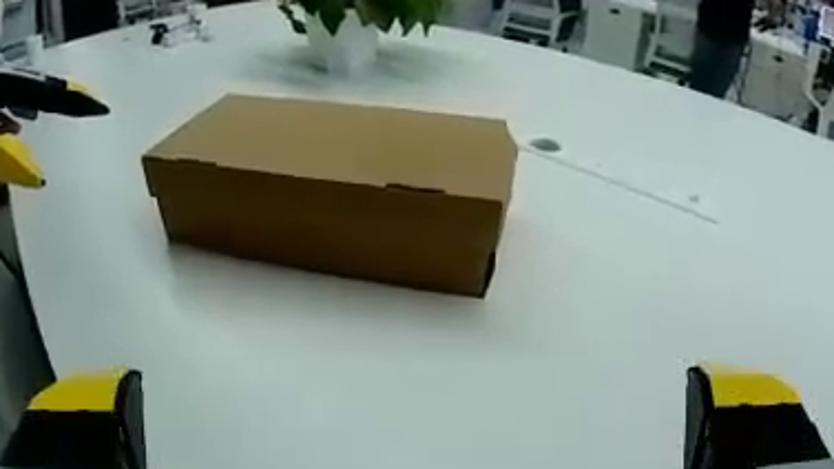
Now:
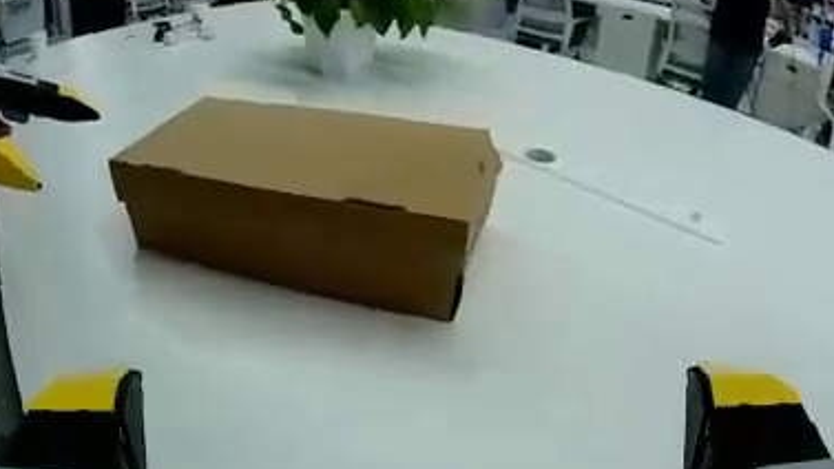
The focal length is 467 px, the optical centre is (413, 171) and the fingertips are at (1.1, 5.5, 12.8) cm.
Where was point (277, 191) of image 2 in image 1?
[321, 179]
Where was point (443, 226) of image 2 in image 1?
[481, 207]
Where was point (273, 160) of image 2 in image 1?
[309, 151]
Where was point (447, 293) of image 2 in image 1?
[481, 271]
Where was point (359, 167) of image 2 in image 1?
[390, 155]
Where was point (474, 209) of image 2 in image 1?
[503, 192]
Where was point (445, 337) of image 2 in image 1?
[479, 313]
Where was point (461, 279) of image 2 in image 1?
[493, 258]
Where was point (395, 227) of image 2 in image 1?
[433, 210]
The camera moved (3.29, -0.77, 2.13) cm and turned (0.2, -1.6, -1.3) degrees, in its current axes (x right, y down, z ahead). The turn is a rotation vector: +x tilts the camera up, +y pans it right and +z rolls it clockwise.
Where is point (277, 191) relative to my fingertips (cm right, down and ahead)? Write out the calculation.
In image 1: (321, 179)
Lens distortion: small
Corrected for the turn = (321, 179) rotated by (-0.2, 1.6, 1.3) degrees = (334, 179)
Parallax in x = 334 - 277 = 57 px
Pixels from centre = 334 - 413 = -79 px
Depth = (focal length · move right - pixels from centre · move ahead) / parallax = (467 · 3.29 - (-79) · 2.13) / 57 = (1536.43 - (-168.27)) / 57 = 1704.7 / 57 = 29.9 cm
Right of the camera ≈ -9.0 cm
Down from the camera ≈ 1.3 cm
From the fingertips = (right, down, depth) - fingertips = (-9.0, 1.3, 29.9) - (1.1, 5.5, 12.8) = (-10.1, -4.2, 17.1) cm
Would the fingertips close on that exact spot? no
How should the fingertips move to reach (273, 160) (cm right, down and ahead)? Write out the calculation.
In image 1: (309, 151)
Lens distortion: small
Corrected for the turn = (309, 151) rotated by (-0.2, 1.6, 1.3) degrees = (323, 151)
Parallax in x = 323 - 273 = 50 px
Pixels from centre = 323 - 413 = -90 px
Depth = (focal length · move right - pixels from centre · move ahead) / parallax = (467 · 3.29 - (-90) · 2.13) / 50 = (1536.43 - (-191.7)) / 50 = 1728.13 / 50 = 34.6 cm
Right of the camera ≈ -10.7 cm
Down from the camera ≈ -0.9 cm
From the fingertips = (right, down, depth) - fingertips = (-10.7, -0.9, 34.6) - (1.1, 5.5, 12.8) = (-11.8, -6.4, 21.8) cm
Would the fingertips close on that exact spot? no
